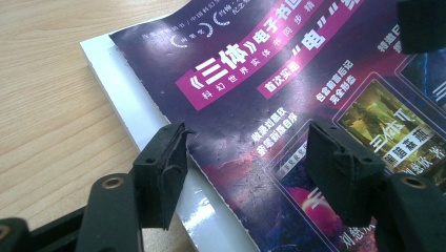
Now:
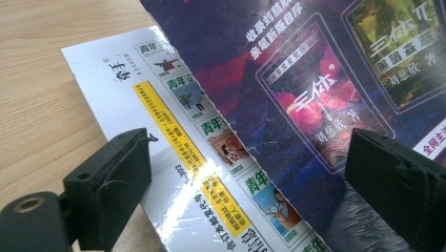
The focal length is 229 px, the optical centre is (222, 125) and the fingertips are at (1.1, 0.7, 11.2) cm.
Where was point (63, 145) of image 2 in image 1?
[80, 123]
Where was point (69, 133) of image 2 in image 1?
[85, 112]
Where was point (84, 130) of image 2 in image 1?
[98, 110]
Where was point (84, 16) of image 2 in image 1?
[96, 9]
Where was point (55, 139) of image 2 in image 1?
[72, 117]
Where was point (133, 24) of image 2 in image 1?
[142, 15]
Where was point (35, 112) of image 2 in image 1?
[54, 94]
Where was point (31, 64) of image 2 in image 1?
[49, 52]
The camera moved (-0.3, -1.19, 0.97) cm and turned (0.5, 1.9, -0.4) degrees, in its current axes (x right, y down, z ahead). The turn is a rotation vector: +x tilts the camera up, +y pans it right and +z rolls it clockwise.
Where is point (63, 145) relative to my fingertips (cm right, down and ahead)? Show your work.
In image 1: (80, 123)
Lens distortion: small
Corrected for the turn = (80, 123) rotated by (-0.5, -1.9, 0.4) degrees = (69, 124)
Parallax in y = 124 - 145 = -21 px
Pixels from centre = 124 - 125 = -1 px
Depth = (focal length × move down - pixels from centre × move ahead) / parallax = (229 × (-1.19) - (-1) × 0.97) / (-21) = (-272.51 - (-0.97)) / (-21) = -271.54 / (-21) = 12.9 cm
Right of the camera = (x - centre x) × depth / focal length = (63 - 222) × 12.9 / 229 = -9.0 cm
Down from the camera = (y - centre y) × depth / focal length = (145 - 125) × 12.9 / 229 = 1.1 cm
From the fingertips = (right, down, depth) - fingertips = (-9.0, 1.1, 12.9) - (1.1, 0.7, 11.2) = (-10.1, 0.4, 1.7) cm
Between the fingers? no
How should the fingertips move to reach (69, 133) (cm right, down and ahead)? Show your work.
In image 1: (85, 112)
Lens distortion: small
Corrected for the turn = (85, 112) rotated by (-0.5, -1.9, 0.4) degrees = (75, 113)
Parallax in y = 113 - 133 = -20 px
Pixels from centre = 113 - 125 = -12 px
Depth = (focal length × move down - pixels from centre × move ahead) / parallax = (229 × (-1.19) - (-12) × 0.97) / (-20) = (-272.51 - (-11.64)) / (-20) = -260.87 / (-20) = 13.0 cm
Right of the camera = (x - centre x) × depth / focal length = (69 - 222) × 13.0 / 229 = -8.7 cm
Down from the camera = (y - centre y) × depth / focal length = (133 - 125) × 13.0 / 229 = 0.5 cm
From the fingertips = (right, down, depth) - fingertips = (-8.7, 0.5, 13.0) - (1.1, 0.7, 11.2) = (-9.8, -0.2, 1.8) cm
Between the fingers? no
